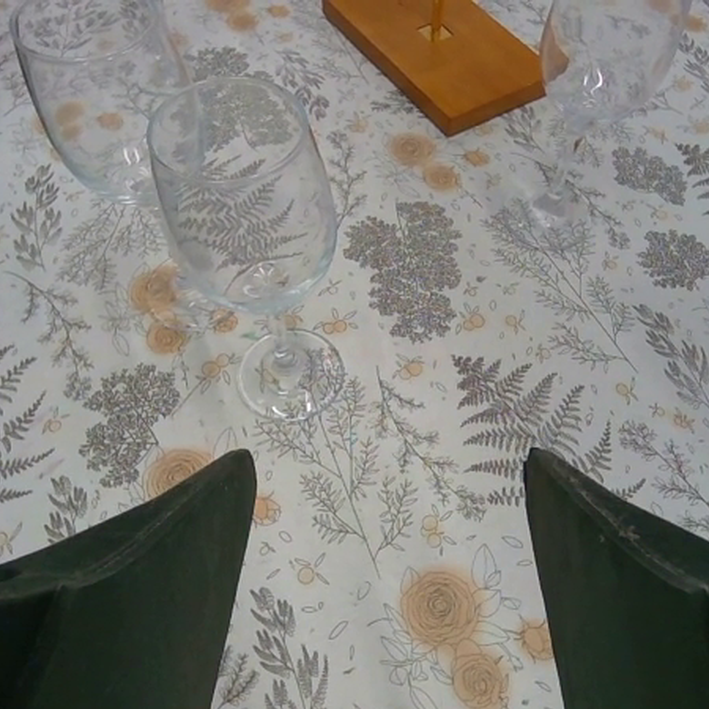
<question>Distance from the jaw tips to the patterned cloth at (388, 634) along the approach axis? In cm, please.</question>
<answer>3.1 centimeters</answer>
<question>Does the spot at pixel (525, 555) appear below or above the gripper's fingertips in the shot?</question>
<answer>below</answer>
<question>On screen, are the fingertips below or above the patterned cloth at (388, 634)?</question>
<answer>above</answer>
